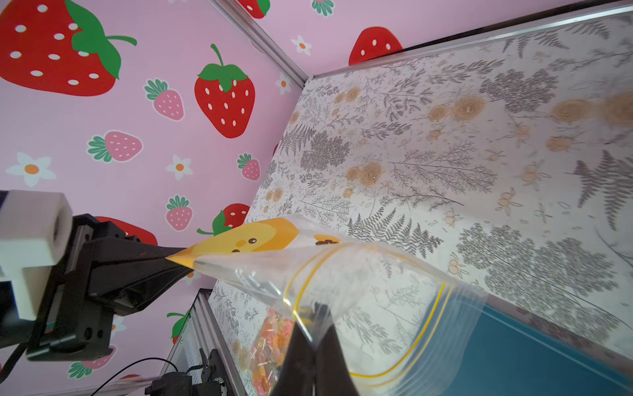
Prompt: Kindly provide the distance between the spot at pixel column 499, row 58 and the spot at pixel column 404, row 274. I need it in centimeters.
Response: ~32.9 cm

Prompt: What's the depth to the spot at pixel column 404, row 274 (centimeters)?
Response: It's roughly 30.0 cm from the lens.

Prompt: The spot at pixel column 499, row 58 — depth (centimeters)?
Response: That's 33.0 cm.

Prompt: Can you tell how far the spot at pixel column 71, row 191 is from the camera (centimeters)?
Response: Maybe 48.6 cm.

